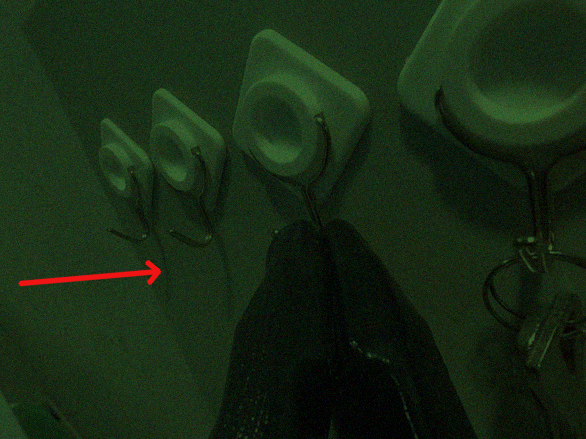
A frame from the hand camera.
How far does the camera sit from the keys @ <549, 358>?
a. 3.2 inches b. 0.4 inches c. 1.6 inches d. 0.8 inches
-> a. 3.2 inches
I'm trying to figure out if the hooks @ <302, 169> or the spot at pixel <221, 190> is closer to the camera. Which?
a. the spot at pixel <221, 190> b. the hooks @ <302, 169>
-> b. the hooks @ <302, 169>
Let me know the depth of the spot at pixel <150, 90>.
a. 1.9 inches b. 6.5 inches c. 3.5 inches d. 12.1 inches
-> b. 6.5 inches
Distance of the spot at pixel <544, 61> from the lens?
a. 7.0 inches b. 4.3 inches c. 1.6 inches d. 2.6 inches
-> d. 2.6 inches
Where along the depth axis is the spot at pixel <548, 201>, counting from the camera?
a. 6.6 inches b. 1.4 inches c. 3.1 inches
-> c. 3.1 inches
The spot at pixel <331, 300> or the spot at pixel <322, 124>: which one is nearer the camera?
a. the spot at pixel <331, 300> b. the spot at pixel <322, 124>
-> a. the spot at pixel <331, 300>
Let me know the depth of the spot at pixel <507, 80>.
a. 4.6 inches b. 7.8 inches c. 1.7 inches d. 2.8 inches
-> d. 2.8 inches
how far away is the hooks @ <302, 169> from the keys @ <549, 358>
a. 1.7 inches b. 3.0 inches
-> b. 3.0 inches
